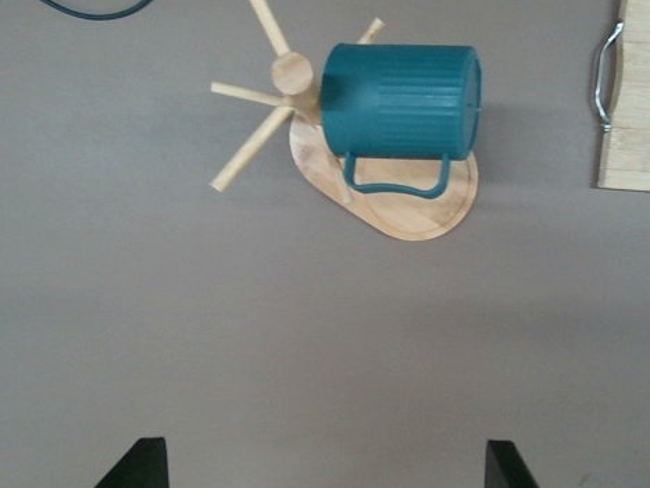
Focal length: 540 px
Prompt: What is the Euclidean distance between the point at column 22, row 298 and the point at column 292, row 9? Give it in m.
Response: approx. 0.454 meters

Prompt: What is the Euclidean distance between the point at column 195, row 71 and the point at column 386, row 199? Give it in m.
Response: approx. 0.253 meters

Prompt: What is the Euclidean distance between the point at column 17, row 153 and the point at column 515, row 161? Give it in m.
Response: approx. 0.562 meters

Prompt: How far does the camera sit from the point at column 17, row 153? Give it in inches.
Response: approx. 24.8 inches

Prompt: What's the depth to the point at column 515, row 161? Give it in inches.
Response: approx. 23.5 inches

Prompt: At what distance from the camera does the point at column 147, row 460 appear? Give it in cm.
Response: approx. 13.8 centimeters

